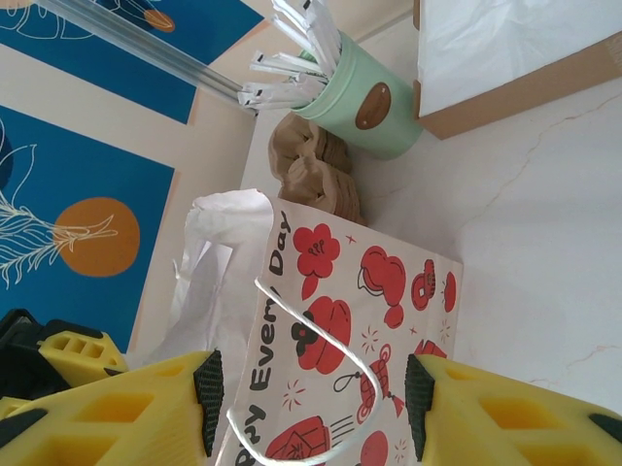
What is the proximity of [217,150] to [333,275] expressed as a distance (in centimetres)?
73.5

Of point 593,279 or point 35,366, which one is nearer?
point 35,366

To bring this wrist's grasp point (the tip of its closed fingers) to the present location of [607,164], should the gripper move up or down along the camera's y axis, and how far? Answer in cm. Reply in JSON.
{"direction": "up", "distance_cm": 9.3}

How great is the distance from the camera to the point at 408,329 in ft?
1.102

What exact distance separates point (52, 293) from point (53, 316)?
44 millimetres

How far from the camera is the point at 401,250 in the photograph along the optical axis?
335mm

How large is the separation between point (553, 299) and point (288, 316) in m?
0.243

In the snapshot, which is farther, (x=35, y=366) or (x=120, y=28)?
(x=120, y=28)

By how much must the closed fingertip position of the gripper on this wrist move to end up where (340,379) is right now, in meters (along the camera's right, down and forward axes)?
(0.022, 0.074, 0.187)

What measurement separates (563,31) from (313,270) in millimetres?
315

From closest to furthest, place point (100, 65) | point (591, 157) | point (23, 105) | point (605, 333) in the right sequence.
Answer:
point (605, 333) → point (591, 157) → point (23, 105) → point (100, 65)

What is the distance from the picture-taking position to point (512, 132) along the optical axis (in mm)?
402

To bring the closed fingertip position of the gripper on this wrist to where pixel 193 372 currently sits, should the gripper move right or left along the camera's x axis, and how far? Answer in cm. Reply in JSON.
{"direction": "left", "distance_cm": 2.5}

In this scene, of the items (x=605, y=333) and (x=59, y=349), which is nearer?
(x=59, y=349)

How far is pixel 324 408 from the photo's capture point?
0.884ft

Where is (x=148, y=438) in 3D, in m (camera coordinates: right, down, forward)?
(-0.024, 0.030, 0.056)

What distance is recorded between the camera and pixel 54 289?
2.349 ft

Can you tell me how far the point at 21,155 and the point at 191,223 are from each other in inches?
22.54

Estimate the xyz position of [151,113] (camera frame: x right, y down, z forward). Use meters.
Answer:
(-0.347, -0.264, 0.835)

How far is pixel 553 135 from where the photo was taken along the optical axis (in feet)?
1.210

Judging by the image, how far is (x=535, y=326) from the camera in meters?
0.337

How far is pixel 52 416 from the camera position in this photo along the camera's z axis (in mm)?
61

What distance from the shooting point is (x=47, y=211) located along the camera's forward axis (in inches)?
27.95

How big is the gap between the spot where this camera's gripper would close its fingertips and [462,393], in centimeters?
3.7

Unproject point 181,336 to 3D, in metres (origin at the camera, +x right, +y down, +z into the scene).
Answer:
(-0.107, 0.087, 0.319)

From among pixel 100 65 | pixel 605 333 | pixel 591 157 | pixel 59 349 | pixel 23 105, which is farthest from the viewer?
pixel 100 65

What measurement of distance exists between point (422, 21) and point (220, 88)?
57.4cm
